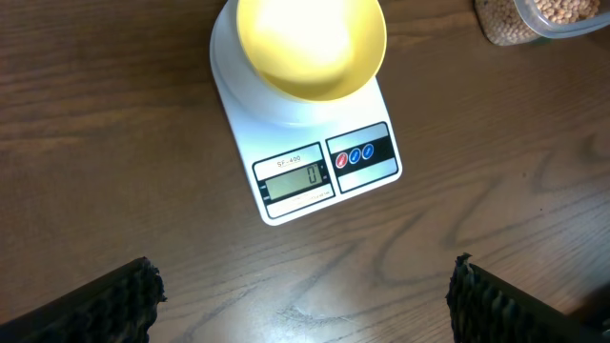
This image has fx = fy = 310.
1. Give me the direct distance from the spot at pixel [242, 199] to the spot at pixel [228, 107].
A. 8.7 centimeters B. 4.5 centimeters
A
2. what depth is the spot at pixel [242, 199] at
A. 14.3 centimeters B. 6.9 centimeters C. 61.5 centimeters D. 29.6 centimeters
D
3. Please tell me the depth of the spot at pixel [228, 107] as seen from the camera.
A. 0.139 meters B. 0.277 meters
B
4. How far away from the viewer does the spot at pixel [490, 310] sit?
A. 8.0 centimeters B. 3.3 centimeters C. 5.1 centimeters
A
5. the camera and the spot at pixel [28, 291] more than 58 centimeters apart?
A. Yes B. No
B
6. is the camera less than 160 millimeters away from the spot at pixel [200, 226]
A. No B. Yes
A
